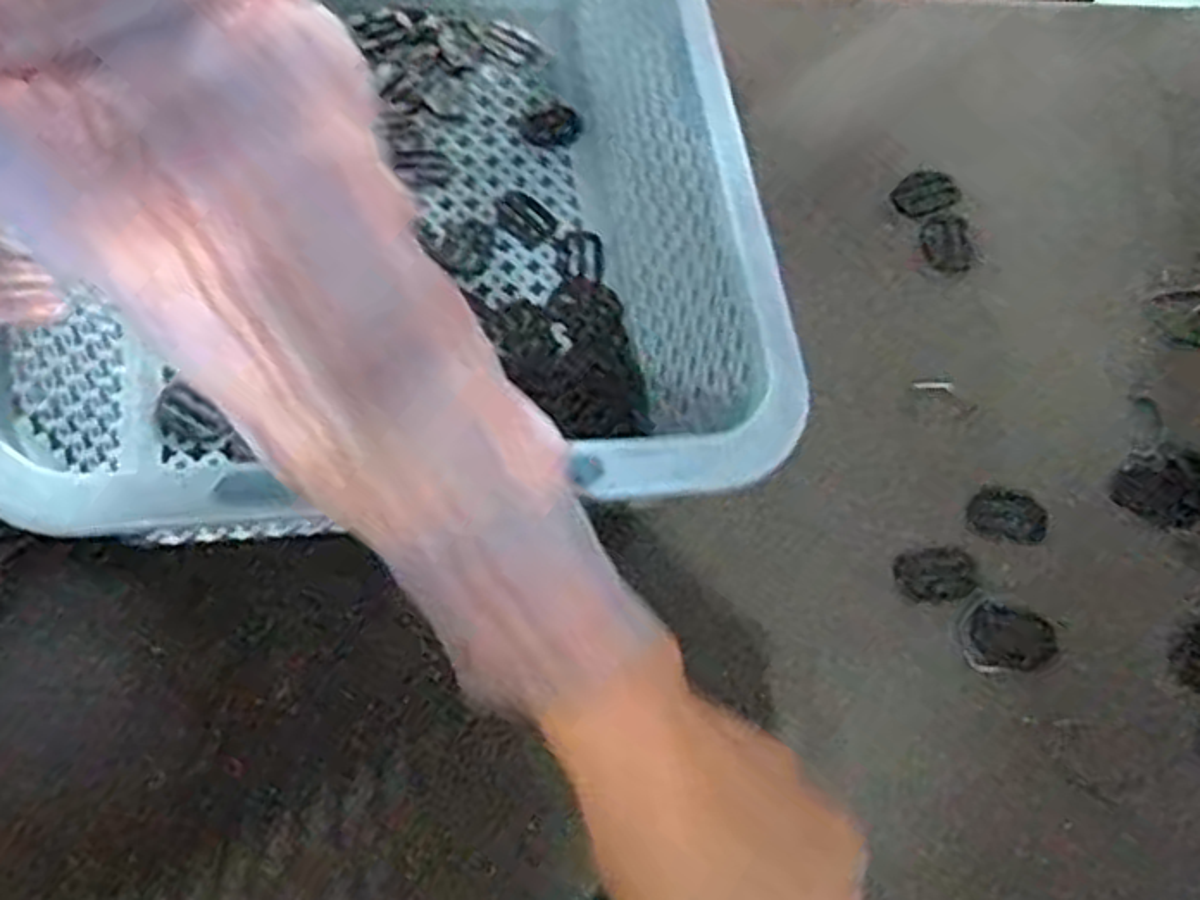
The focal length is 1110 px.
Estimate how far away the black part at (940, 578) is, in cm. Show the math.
Edges: (892, 574), (978, 574)
Physical size ~ 3.8 cm
Size in the image = 978 - 892 = 86 px
Distance = focal length * physical size / size in the image = 1110 * 3.8 / 86 = 49.0 cm
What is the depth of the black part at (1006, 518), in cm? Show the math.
Edges: (965, 507), (1048, 526)
Physical size ~ 3.8 cm
Size in the image = sqrt((1048 - 965)**2 + (526 - 507)**2) = 85 px
Distance = focal length * physical size / size in the image = 1110 * 3.8 / 85 = 49.6 cm
